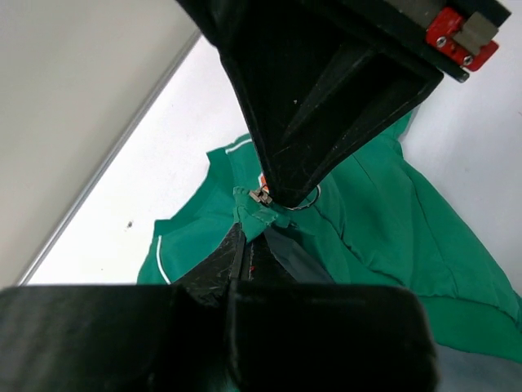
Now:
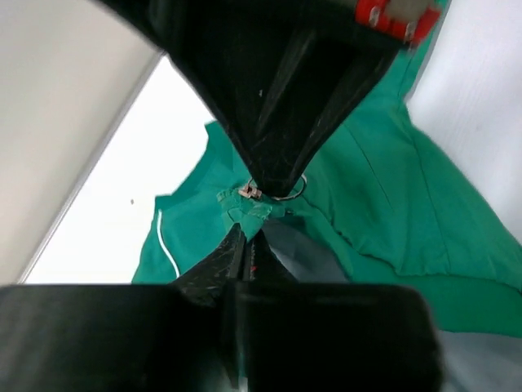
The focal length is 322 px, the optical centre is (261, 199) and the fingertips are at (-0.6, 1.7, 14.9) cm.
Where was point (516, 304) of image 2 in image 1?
[516, 334]
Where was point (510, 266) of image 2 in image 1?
[509, 296]
